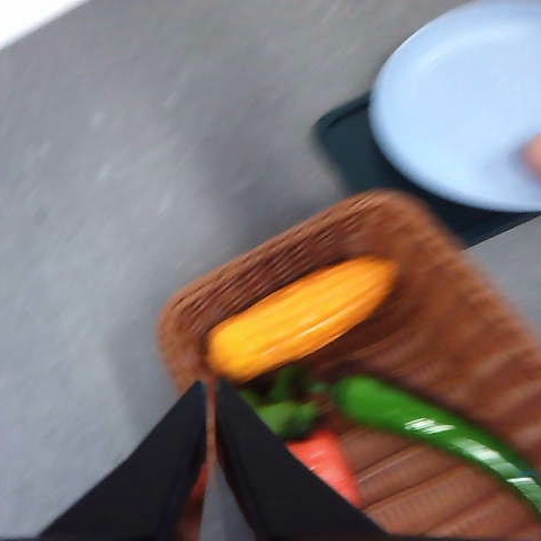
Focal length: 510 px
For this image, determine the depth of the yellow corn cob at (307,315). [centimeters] Around 33.4 centimeters.
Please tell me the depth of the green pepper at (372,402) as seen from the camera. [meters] Looks like 0.313 meters.
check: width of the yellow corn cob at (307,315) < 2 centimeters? no
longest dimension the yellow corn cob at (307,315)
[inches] It's about 5.8 inches long.
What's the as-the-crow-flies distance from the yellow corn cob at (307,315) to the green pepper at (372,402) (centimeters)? Roughly 6.6 centimeters in a straight line.
